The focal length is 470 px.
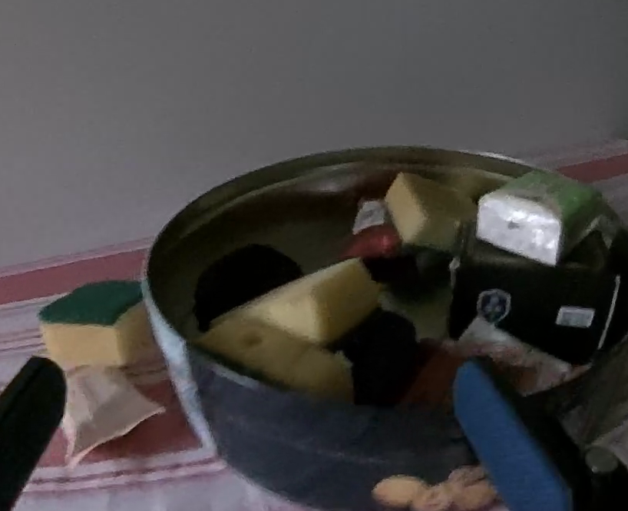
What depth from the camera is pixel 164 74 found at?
0.348 meters

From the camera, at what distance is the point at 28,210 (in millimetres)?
358

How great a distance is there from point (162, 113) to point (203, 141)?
42 millimetres

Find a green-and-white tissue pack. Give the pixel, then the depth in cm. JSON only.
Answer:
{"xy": [541, 217], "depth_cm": 20.7}

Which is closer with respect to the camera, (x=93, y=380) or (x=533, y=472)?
(x=533, y=472)

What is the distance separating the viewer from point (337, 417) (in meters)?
0.128

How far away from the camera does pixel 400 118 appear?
0.429 m

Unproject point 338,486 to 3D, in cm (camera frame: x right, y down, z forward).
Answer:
(0.9, 7.6, 14.3)

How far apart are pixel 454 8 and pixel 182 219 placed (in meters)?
0.329

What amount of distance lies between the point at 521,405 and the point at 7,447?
0.101 m

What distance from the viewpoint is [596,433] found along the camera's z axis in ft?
0.552

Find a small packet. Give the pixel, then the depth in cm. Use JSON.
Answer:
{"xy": [104, 406], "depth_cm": 19.5}

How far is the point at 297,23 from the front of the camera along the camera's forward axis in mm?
360

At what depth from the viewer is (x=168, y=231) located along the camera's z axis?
23.7 centimetres

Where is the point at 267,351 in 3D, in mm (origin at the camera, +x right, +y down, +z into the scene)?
(-16, 34, 165)

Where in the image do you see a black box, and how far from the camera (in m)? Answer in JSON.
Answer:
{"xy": [533, 310], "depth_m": 0.211}

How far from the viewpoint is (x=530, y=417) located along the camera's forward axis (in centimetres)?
8.3

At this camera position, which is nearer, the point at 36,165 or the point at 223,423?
the point at 223,423

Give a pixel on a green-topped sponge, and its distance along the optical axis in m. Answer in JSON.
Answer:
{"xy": [92, 329], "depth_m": 0.217}

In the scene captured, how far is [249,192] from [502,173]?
0.173 metres

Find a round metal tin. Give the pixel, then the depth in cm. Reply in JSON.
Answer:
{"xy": [318, 440], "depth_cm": 13.5}

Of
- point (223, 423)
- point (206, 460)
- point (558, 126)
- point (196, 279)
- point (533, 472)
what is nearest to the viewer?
point (533, 472)
